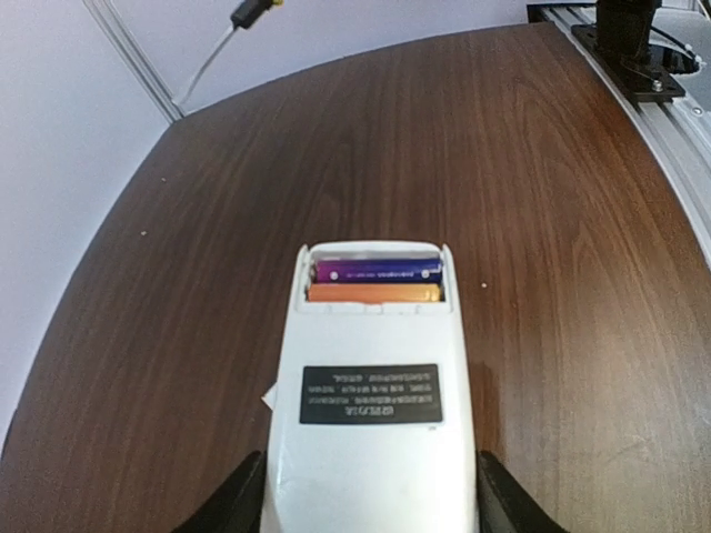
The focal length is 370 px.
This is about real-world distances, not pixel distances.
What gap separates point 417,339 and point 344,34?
586mm

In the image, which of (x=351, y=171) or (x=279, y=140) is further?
(x=279, y=140)

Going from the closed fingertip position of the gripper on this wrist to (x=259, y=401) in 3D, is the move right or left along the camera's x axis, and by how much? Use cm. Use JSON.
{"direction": "left", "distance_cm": 6.9}

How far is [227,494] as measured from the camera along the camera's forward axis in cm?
6.8

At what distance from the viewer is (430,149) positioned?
1.012ft

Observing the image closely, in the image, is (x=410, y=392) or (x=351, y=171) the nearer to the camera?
(x=410, y=392)

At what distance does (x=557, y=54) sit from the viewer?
34.7cm

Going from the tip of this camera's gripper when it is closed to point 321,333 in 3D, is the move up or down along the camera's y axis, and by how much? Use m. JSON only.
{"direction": "up", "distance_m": 0.037}

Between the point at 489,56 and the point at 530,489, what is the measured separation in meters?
0.444

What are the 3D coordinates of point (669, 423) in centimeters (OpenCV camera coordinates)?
(15.3, 7.3, 13.5)

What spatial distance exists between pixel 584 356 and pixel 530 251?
0.251 ft

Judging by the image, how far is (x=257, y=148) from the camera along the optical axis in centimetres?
42.0

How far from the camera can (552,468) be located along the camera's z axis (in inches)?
5.85

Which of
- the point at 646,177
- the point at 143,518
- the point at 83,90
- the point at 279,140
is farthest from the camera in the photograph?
the point at 83,90

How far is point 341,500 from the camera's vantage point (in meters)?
0.077

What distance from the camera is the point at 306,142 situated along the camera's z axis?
1.266 feet

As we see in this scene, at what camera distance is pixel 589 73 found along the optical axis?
1.015 ft

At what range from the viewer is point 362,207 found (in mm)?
293

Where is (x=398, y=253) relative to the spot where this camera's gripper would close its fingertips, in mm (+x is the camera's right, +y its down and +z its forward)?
(10, -61, 36)

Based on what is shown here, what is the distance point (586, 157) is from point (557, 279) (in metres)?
0.120

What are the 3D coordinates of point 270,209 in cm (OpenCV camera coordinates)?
(-8.8, -6.3, 33.5)

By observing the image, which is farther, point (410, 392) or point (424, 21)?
point (424, 21)

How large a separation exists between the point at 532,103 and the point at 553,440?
0.294 m

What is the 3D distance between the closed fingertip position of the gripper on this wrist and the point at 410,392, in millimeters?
25

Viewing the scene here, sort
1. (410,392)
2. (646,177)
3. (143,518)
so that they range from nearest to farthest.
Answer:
(410,392), (143,518), (646,177)

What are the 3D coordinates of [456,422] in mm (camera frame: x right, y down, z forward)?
(23, 36, 88)

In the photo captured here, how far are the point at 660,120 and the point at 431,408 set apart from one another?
1.109ft
